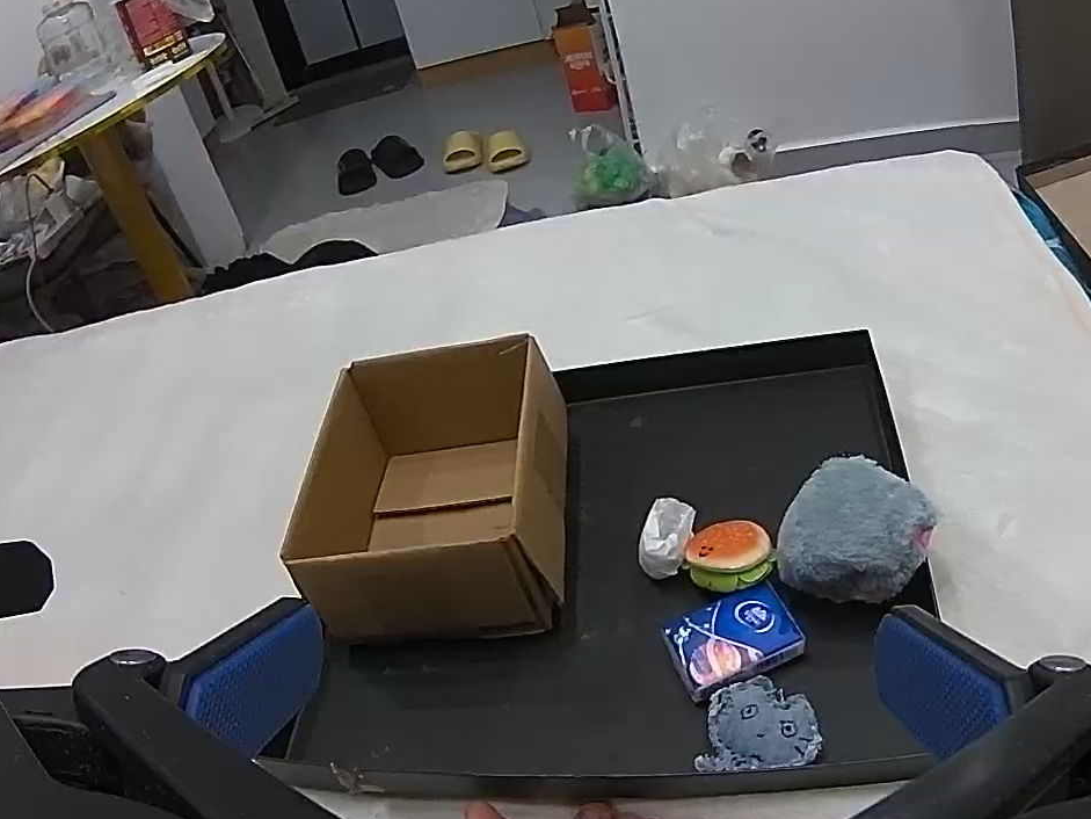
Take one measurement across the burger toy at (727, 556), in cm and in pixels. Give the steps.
Real span ≈ 5.2 cm
Edges: (685, 565), (772, 547)
Span in the image = √((772 − 685)² + (565 − 547)²) = 89 px
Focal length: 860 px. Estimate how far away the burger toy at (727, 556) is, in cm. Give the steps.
Depth = focal length × real span / span in the image = 860 × 5.2 / 89 = 50.2 cm
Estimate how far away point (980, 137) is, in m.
1.76
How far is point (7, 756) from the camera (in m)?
0.06
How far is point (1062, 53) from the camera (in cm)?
79.1
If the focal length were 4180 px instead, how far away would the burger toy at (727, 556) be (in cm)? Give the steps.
Depth = focal length × real span / span in the image = 4180 × 5.2 / 89 = 244.2 cm
